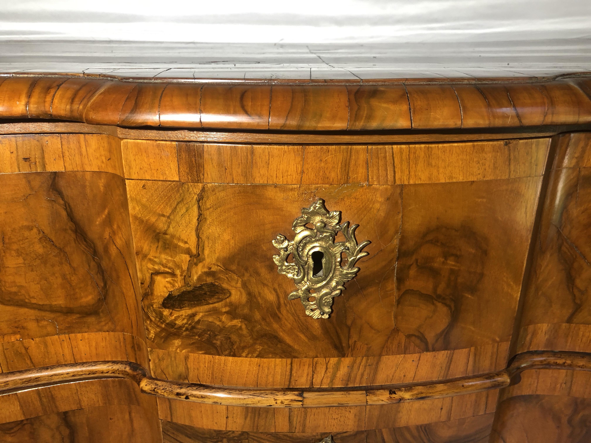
I'd like the distance from the camera to the rococo keyhole plate at (319, 257).
Options: 440 mm | 656 mm
656 mm
Measured side to side, is the rococo keyhole plate at (319, 257) larger than 100 mm?
Options: Yes | No
No
